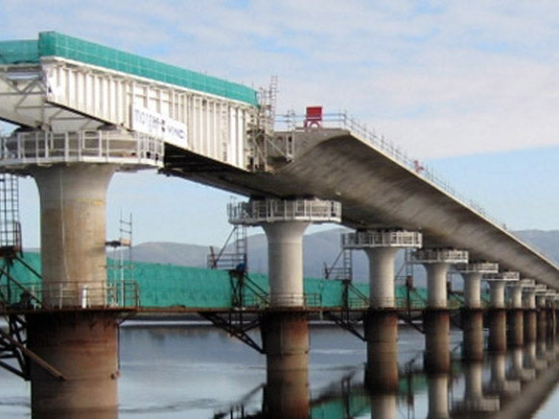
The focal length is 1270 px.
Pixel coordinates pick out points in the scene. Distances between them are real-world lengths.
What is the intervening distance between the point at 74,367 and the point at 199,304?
22.5 meters

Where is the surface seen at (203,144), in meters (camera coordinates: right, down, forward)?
(-3.66, -3.15, 61.45)

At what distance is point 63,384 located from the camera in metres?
49.8

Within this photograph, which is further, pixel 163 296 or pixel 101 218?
pixel 163 296

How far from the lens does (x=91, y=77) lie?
50781 millimetres

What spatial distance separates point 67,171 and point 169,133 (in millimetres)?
6952

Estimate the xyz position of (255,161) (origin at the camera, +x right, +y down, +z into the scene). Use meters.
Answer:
(-1.30, -2.59, 68.82)

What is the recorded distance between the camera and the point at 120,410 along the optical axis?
68.4 metres

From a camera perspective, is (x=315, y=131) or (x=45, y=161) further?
(x=315, y=131)

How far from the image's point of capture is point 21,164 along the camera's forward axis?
50480mm

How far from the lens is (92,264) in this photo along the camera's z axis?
5122cm

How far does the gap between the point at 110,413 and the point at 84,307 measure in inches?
170

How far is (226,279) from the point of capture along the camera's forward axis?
256ft

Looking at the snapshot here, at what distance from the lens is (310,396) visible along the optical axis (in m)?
78.2

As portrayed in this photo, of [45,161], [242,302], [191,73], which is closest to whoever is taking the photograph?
[45,161]

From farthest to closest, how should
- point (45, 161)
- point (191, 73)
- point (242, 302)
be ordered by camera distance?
point (242, 302), point (191, 73), point (45, 161)

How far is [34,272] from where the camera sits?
5282 centimetres

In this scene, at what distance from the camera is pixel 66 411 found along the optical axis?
49629 mm

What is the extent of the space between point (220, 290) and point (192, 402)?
6.88 meters

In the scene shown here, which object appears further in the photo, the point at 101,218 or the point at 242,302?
the point at 242,302

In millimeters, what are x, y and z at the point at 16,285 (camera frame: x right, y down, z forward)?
(-10541, 3039, 51107)

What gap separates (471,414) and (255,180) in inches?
708

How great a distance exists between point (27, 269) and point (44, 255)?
2.80 m
